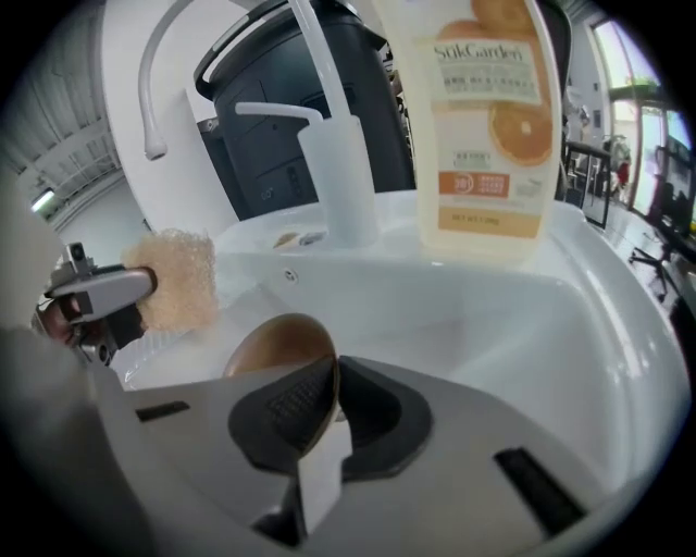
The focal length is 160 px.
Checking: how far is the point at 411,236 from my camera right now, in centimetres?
That's 14.5 centimetres.
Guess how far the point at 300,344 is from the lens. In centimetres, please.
About 13.5 centimetres from the camera.
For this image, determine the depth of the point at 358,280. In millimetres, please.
Maybe 161 millimetres.
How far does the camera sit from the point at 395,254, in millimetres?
Roughly 138 millimetres from the viewpoint.
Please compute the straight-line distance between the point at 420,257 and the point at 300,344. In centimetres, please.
They're about 12.4 centimetres apart.
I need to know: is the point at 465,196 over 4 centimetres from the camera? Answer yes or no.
yes
